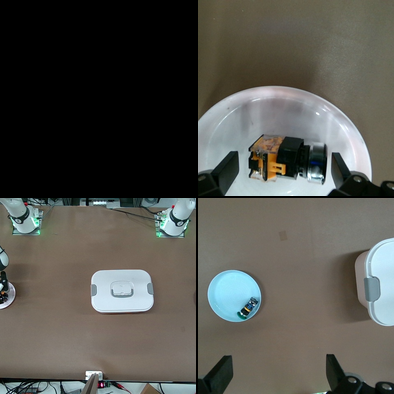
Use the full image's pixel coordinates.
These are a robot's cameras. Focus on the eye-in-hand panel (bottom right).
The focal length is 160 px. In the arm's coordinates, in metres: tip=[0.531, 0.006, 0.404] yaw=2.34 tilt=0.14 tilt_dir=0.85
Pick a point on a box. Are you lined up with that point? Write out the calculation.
Box: at (391, 279)
Spot straight below the gripper: (285, 289)
Gap right in the picture: about 0.279 m
Gap up in the picture: about 0.046 m
Picture right, in the arm's axes = (cos(yaw), sin(yaw)) = (cos(2.34), sin(2.34)) = (-0.696, 0.718)
Picture up, in the arm's axes = (-sin(yaw), cos(yaw)) = (-0.718, -0.696)
Move = gap right * picture right + gap up * picture up = 0.279 * (-0.696, 0.718) + 0.046 * (-0.718, -0.696) = (-0.227, 0.168) m
New position = tip + move = (0.531, 0.006) + (-0.227, 0.168) = (0.304, 0.174) m
Distance to move = sqrt((-0.227)^2 + 0.168^2) = 0.282 m
Lined up (within 0.02 m)? 0.282 >= 0.02, so no
